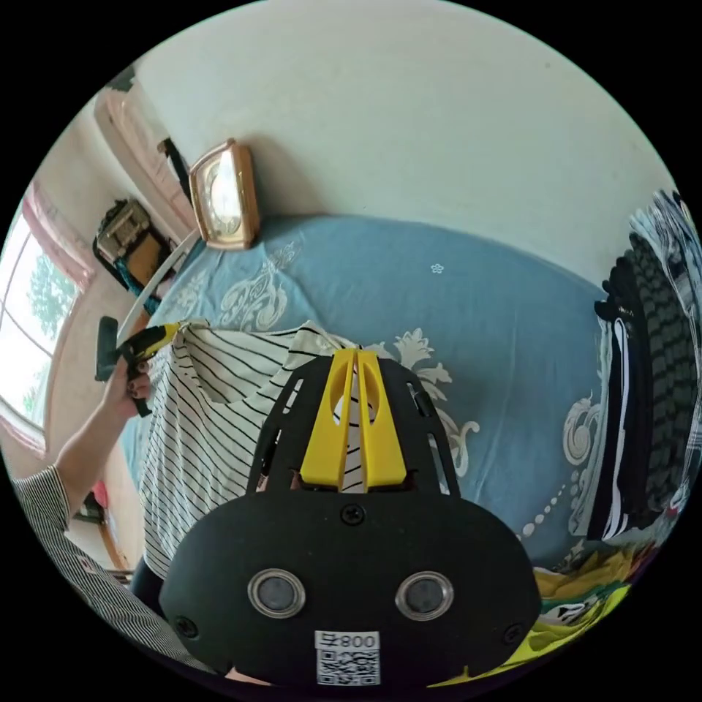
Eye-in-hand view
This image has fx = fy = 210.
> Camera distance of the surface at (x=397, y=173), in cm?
35.4 cm
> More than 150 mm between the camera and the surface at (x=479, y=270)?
yep
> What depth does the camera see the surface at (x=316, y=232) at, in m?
0.516 m
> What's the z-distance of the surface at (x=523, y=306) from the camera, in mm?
286 mm
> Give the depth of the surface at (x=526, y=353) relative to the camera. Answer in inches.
10.2 in
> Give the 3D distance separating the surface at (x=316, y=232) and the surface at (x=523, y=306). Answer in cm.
54.0 cm
